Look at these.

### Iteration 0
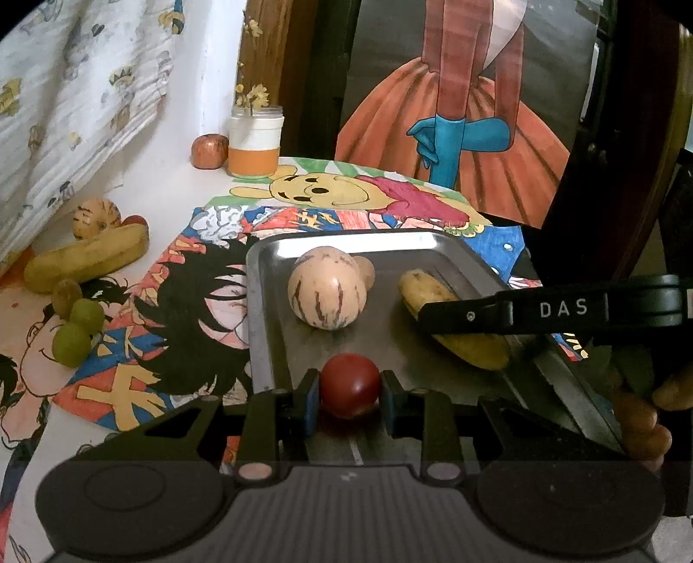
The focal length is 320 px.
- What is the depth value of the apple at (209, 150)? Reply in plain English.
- It's 42.3 cm away.

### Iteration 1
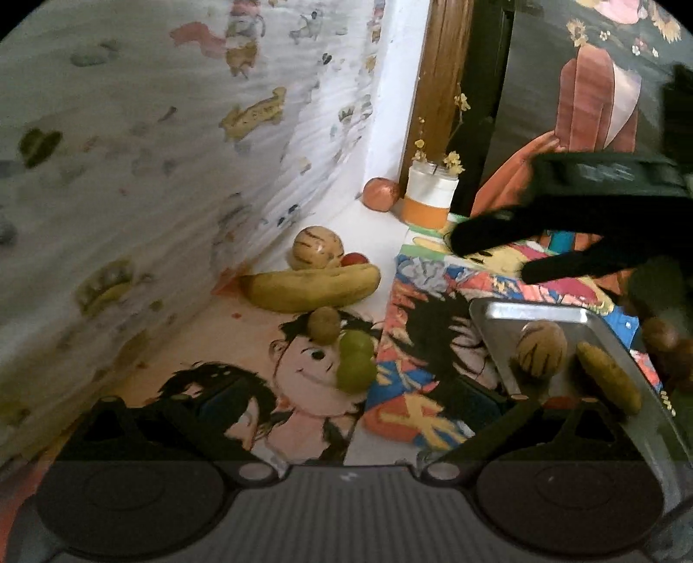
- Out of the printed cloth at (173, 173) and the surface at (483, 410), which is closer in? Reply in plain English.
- The surface at (483, 410) is closer to the camera.
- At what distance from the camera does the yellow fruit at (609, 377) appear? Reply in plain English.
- I'd estimate 21.2 cm.
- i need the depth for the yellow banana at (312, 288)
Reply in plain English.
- 26.4 cm or so.
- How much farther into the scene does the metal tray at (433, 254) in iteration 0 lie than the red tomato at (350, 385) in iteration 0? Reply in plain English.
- Close to 16.4 cm.
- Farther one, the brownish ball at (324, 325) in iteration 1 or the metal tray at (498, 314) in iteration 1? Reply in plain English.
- My answer is the metal tray.
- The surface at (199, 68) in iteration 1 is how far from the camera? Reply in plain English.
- Close to 11.6 cm.
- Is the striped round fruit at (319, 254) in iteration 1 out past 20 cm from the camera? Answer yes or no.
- yes
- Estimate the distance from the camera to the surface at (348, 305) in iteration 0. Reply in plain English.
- That's 18.9 cm.
